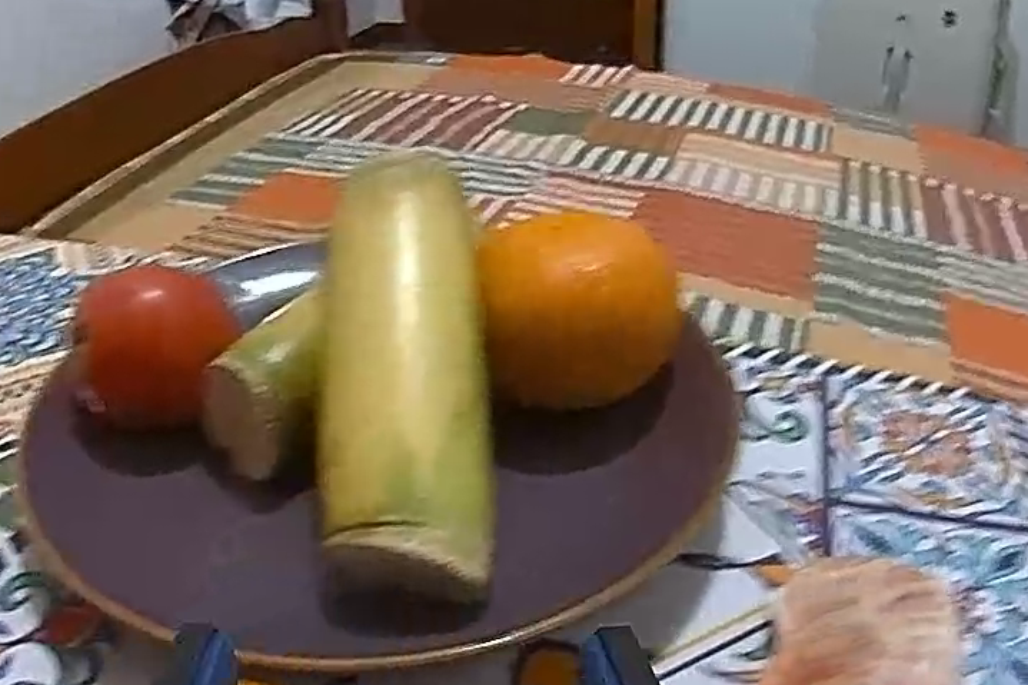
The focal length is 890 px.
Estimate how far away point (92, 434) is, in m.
0.24
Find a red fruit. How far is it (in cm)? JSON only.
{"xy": [150, 323], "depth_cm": 22.4}
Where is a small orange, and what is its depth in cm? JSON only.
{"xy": [579, 291], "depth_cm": 21.3}
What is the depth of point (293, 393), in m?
0.22
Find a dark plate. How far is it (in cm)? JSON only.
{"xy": [142, 524], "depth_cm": 21.5}
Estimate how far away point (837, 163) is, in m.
0.91
